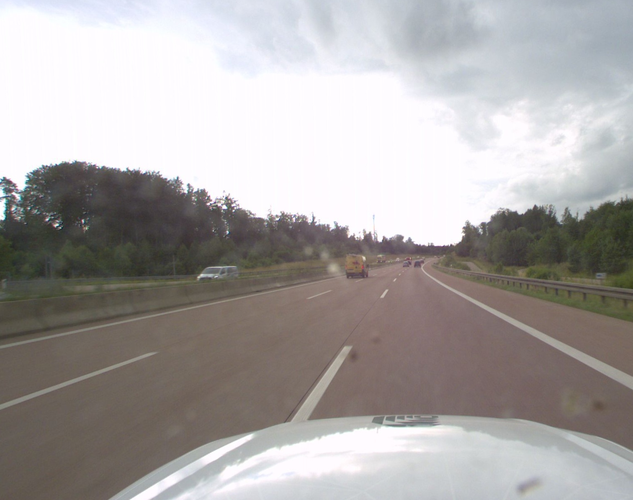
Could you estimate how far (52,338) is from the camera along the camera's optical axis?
10558mm

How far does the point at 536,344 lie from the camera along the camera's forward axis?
6.77m

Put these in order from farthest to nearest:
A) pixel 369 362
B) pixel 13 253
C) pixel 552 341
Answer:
pixel 13 253, pixel 552 341, pixel 369 362

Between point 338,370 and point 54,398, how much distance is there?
339 centimetres

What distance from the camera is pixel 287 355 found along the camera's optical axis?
708cm

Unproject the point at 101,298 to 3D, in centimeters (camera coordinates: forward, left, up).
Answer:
(1421, 641, -151)

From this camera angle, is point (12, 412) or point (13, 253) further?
point (13, 253)

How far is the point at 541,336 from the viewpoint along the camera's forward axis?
293 inches

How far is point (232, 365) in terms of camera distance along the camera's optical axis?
21.8ft

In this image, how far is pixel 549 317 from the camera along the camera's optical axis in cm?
1004

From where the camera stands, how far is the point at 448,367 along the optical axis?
18.5ft

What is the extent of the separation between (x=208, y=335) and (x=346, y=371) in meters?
4.85

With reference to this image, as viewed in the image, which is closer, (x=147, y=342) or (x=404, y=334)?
(x=404, y=334)

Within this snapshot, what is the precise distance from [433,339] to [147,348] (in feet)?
18.2

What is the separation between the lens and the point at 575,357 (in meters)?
5.63

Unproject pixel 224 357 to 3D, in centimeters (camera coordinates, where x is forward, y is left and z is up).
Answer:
(741, 148, -183)

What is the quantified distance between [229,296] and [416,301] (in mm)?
10595

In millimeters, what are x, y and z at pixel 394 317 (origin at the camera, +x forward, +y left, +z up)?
(11327, -2288, -1914)

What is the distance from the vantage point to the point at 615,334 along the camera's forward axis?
7.25 metres

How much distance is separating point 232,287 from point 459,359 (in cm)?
1843

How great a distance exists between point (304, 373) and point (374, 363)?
3.52 feet

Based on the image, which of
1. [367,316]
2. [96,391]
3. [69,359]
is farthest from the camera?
[367,316]
